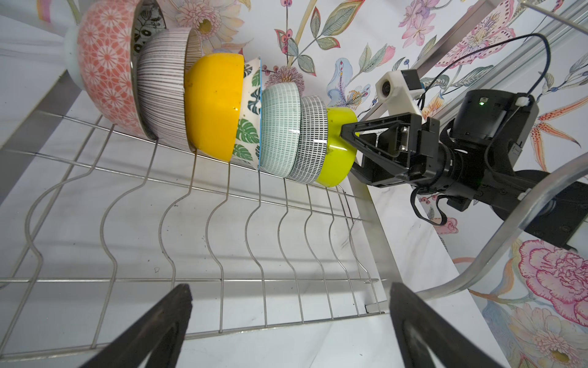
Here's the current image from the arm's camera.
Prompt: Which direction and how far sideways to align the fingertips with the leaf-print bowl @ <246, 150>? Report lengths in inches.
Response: left by 2 inches

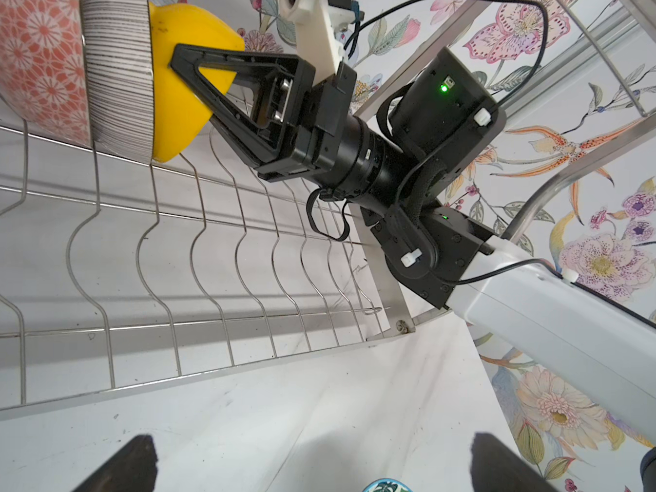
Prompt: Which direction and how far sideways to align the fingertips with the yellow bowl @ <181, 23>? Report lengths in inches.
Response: left by 3 inches

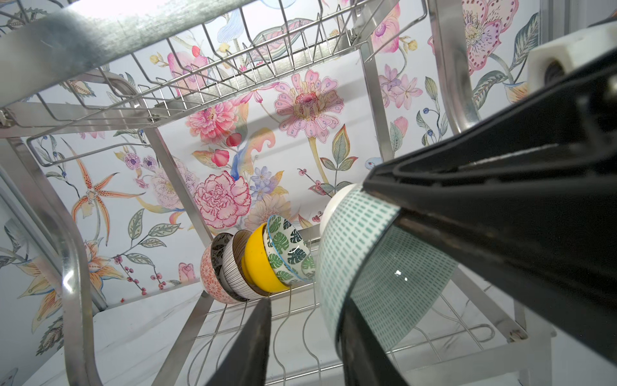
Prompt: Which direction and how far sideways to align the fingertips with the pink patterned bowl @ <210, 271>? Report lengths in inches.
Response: left by 6 inches

